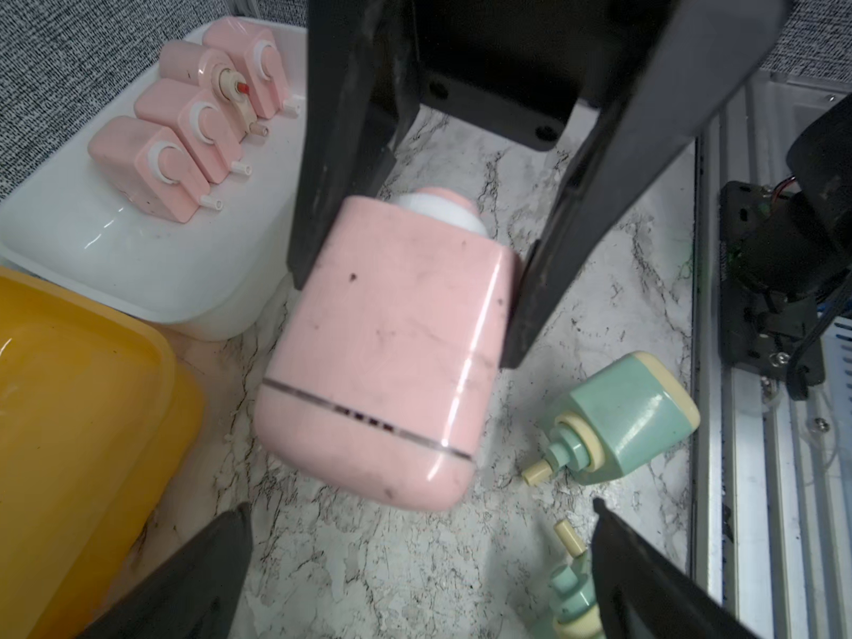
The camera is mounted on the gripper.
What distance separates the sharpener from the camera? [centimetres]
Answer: 8.1
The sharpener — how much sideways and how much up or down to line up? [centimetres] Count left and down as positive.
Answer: (0.5, -4.5)
